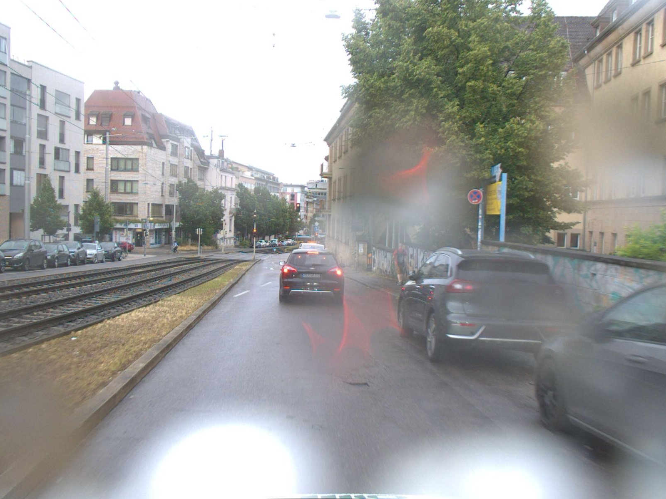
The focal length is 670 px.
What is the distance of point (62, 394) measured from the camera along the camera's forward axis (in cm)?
614

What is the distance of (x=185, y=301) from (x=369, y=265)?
33.3 metres

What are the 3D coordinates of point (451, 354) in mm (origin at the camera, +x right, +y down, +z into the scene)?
(1555, 1307, 8853)

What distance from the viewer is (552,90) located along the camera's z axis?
25.4 m

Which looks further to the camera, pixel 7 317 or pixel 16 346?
pixel 7 317

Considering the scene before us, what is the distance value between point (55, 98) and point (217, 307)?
6205 cm

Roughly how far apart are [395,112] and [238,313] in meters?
13.6

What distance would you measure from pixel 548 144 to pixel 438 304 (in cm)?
1777

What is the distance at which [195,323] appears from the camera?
1231 cm

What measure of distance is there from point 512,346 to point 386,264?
94.2 ft

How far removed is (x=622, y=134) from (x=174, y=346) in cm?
3937

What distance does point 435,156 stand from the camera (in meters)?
22.9

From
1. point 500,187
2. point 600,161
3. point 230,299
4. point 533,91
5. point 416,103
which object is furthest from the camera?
point 600,161

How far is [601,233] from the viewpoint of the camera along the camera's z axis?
46.3 m

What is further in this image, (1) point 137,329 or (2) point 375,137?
(2) point 375,137

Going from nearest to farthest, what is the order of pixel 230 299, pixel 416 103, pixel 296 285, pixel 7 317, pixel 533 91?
pixel 7 317
pixel 296 285
pixel 230 299
pixel 416 103
pixel 533 91

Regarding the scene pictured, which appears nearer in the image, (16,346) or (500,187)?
(16,346)

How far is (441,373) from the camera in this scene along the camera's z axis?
27.5ft

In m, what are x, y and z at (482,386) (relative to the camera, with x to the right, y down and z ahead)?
(1.70, 1.49, 7.69)

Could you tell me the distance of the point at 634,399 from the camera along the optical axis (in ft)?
15.4

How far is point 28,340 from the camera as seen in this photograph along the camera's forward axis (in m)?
9.47

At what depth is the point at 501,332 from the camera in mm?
8811

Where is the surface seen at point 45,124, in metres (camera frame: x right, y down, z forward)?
(-29.79, -12.36, 68.87)
